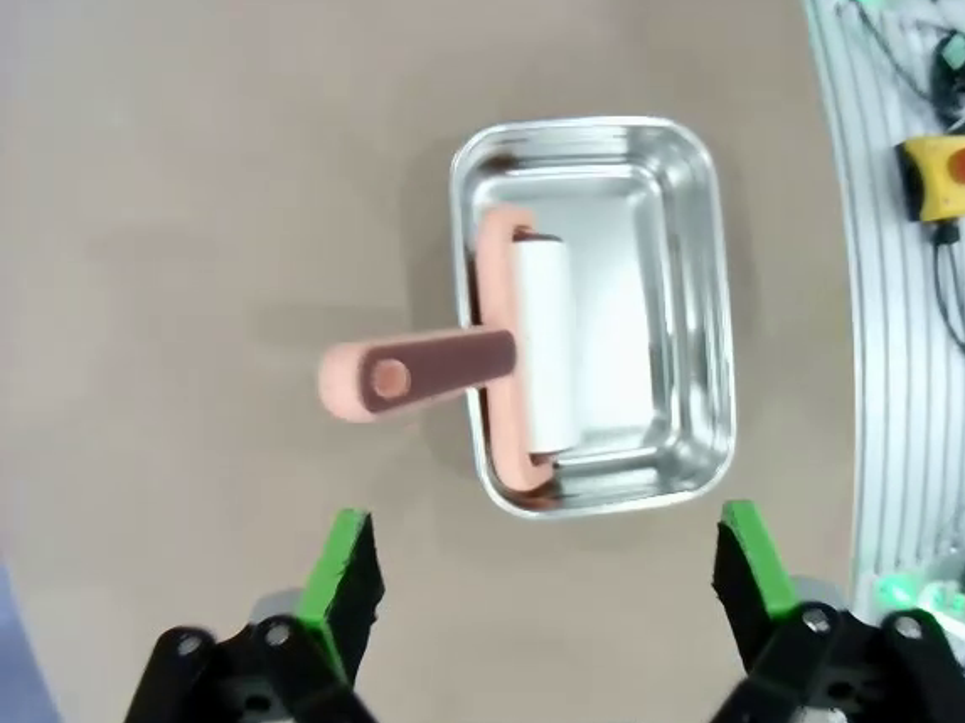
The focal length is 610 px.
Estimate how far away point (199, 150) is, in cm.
29.9
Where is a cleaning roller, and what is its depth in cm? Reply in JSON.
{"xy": [514, 354], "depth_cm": 27.7}
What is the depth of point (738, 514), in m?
0.126
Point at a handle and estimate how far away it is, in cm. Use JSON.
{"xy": [367, 380], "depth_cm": 17.2}
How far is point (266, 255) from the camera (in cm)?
30.9
